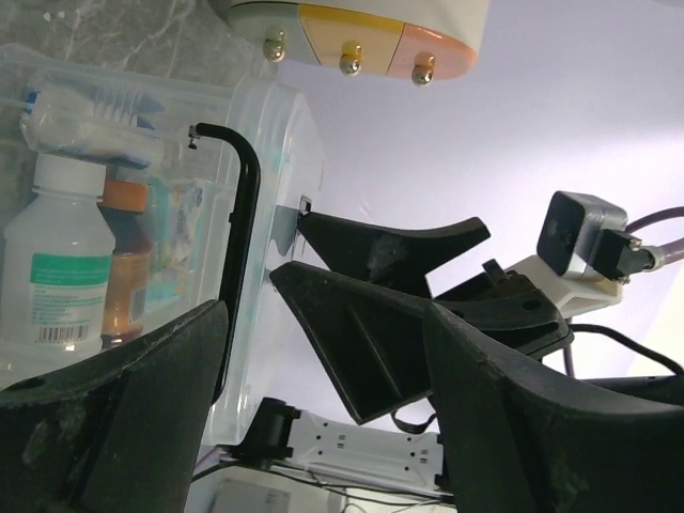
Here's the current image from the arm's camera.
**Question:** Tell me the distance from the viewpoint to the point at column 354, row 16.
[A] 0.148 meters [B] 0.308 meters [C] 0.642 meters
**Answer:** B

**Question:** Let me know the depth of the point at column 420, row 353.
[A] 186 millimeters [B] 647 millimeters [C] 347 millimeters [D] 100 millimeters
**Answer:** A

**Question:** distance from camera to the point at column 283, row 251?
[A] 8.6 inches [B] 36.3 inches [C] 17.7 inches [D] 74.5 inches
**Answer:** A

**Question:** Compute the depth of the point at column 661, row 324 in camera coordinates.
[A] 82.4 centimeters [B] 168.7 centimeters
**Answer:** A

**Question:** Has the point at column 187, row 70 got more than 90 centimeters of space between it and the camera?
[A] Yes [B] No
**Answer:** B

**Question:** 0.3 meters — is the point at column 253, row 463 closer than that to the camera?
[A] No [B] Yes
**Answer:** A

